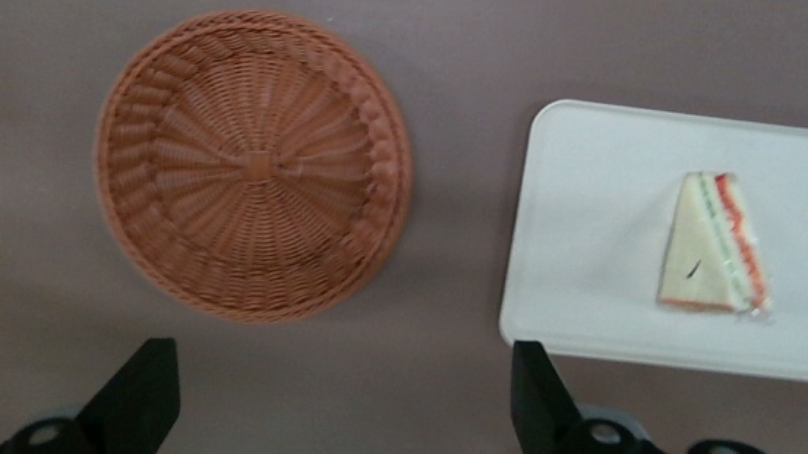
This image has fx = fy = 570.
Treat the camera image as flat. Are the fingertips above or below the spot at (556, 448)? above
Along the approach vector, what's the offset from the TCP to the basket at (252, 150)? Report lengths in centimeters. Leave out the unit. 40.2
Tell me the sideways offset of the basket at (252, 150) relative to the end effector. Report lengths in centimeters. left 12.3
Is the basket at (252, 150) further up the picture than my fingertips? yes
